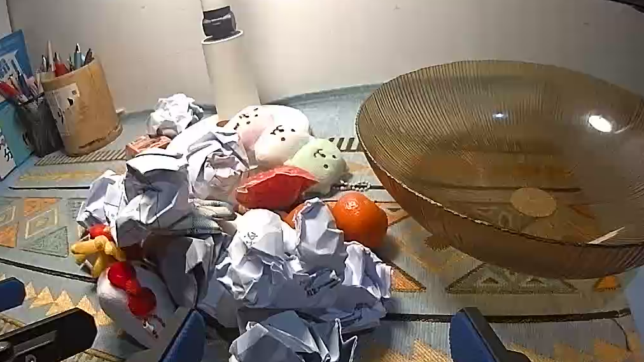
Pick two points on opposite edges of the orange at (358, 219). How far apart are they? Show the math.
Actual span ≈ 3.9 cm
Edge pixels: (338, 199), (381, 242)
Span in pixels = √((381 - 338)² + (242 - 199)²) = 61 px
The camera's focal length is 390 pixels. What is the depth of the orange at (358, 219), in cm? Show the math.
Distance from the camera = focal length · actual span / span in pixels = 390 · 3.9 / 61 = 24.9 cm
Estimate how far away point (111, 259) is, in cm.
20.4
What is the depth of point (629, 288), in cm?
19.7
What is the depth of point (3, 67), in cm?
44.1
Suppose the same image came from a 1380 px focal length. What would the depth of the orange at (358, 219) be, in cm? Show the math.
Distance from the camera = focal length · actual span / span in pixels = 1380 · 3.9 / 61 = 88.2 cm
